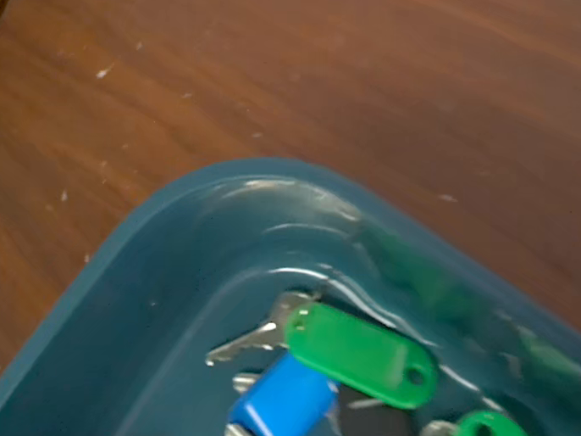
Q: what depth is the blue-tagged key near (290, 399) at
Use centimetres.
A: 18.8
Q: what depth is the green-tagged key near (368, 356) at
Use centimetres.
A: 18.6
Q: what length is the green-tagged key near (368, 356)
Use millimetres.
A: 50
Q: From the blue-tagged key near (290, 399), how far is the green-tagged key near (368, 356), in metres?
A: 0.029
